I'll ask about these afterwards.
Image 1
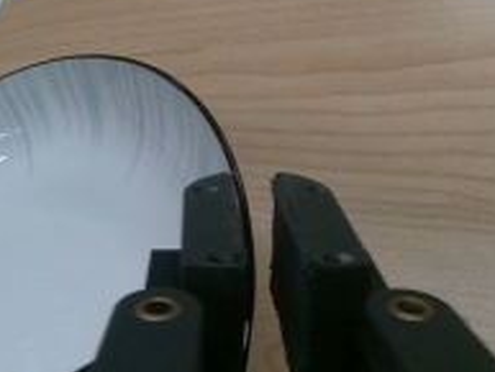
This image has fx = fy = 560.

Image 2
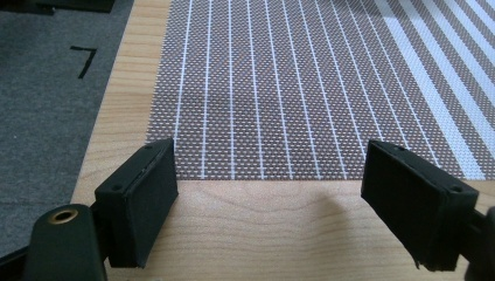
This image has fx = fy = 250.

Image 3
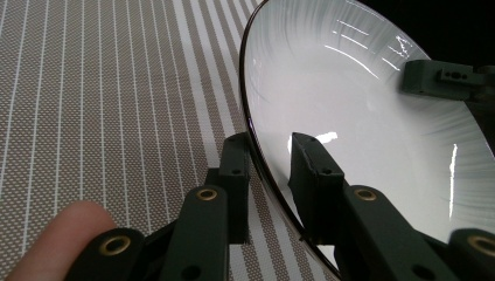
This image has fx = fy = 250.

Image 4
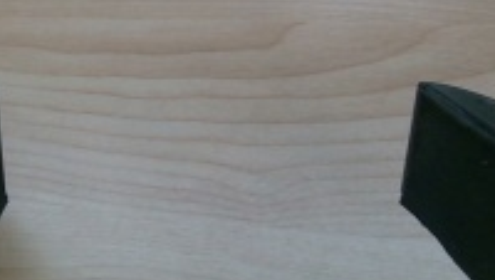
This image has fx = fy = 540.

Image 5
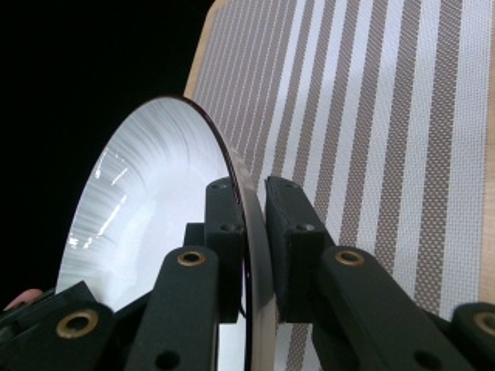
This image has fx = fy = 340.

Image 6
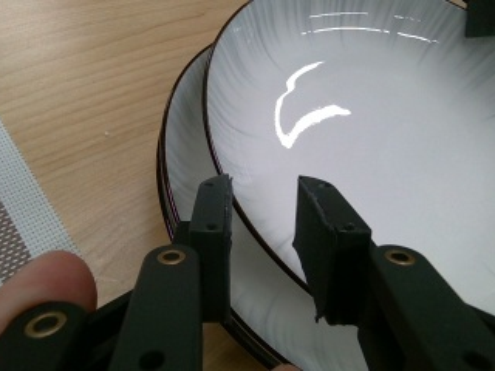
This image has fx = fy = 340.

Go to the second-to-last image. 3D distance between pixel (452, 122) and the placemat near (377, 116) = 4 centimeters
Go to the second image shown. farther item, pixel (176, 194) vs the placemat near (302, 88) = the placemat near (302, 88)
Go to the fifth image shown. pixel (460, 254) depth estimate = 16 centimeters
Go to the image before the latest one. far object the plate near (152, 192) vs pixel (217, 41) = pixel (217, 41)
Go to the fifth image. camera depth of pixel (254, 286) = 8 centimeters
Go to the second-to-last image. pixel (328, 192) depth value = 23 centimeters
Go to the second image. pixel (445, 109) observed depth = 15 centimeters
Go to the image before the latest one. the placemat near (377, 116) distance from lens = 22 centimeters
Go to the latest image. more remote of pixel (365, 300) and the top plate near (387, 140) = the top plate near (387, 140)
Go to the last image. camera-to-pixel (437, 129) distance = 19 centimeters
